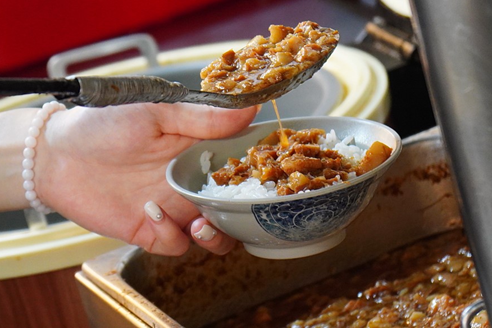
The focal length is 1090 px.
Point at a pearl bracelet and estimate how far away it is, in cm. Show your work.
Position in the image: (32, 153)
Edges: (30, 205), (44, 104)
Span in pixels = √((44 − 30)² + (205 − 104)²) = 102 px
Physical span ≈ 6.5 cm
Distance = focal length × physical span / span in pixels = 1090 × 6.5 / 102 = 69.5 cm
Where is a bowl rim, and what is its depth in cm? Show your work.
Position in the image: (290, 196)
Edges: (172, 188), (400, 146)
Span in pixels = √((400 − 172)² + (188 − 146)²) = 232 px
Physical span ≈ 11.4 cm
Distance = focal length × physical span / span in pixels = 1090 × 11.4 / 232 = 53.6 cm
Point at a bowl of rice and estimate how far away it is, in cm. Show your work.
Position in the image: (287, 181)
Edges: (174, 190), (397, 155)
Span in pixels = √((397 − 174)² + (190 − 155)²) = 226 px
Physical span ≈ 11.7 cm
Distance = focal length × physical span / span in pixels = 1090 × 11.7 / 226 = 56.4 cm
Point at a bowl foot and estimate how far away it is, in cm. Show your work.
Position in the image: (298, 249)
Edges: (246, 250), (343, 240)
Span in pixels = √((343 − 246)² + (250 − 240)²) = 98 px
Physical span ≈ 5.1 cm
Distance = focal length × physical span / span in pixels = 1090 × 5.1 / 98 = 56.7 cm
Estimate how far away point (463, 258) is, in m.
0.630
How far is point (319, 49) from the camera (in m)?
0.587
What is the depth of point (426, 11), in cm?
40.5
